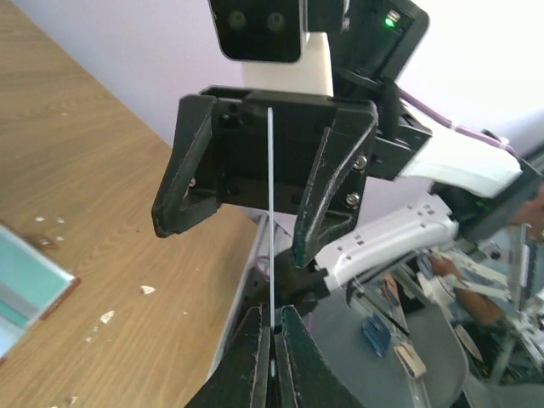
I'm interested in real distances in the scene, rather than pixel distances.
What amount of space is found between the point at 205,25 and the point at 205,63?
0.068 m

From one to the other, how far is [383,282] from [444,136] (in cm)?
83.9

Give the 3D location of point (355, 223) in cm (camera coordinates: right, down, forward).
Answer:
(4.6, 0.9, 18.2)

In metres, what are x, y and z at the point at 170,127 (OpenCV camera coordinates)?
(-0.221, -0.177, 0.733)

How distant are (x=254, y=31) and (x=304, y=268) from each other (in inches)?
14.06

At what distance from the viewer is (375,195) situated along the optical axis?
0.735 metres

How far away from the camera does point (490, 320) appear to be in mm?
1695

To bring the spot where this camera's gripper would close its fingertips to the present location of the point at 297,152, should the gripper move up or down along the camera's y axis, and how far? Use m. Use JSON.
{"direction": "up", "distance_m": 0.064}

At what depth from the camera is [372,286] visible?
1035mm

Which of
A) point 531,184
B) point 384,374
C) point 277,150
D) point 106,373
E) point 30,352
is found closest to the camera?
point 277,150

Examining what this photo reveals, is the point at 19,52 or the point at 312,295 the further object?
the point at 19,52

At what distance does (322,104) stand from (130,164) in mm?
480

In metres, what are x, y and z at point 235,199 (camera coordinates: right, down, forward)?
(-0.022, -0.005, 0.206)

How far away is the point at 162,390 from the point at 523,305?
695 millimetres

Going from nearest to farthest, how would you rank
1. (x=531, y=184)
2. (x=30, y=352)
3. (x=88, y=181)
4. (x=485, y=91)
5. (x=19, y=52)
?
(x=30, y=352) < (x=531, y=184) < (x=88, y=181) < (x=19, y=52) < (x=485, y=91)

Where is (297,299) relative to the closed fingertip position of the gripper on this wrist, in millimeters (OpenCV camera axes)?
(35, 92, 362)

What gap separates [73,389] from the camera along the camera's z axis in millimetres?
300

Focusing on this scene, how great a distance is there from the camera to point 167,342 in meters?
0.400

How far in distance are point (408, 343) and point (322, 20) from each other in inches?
38.88

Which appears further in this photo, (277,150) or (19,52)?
(19,52)

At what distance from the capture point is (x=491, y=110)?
0.631 meters

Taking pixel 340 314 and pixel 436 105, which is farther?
pixel 340 314

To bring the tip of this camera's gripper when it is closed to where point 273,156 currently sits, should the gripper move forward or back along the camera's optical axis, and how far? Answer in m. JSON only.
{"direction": "forward", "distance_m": 0.091}

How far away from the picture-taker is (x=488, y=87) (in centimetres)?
61.4

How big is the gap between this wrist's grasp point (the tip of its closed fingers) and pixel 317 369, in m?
0.037

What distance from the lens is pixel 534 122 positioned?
0.631m

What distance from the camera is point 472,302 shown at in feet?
5.560
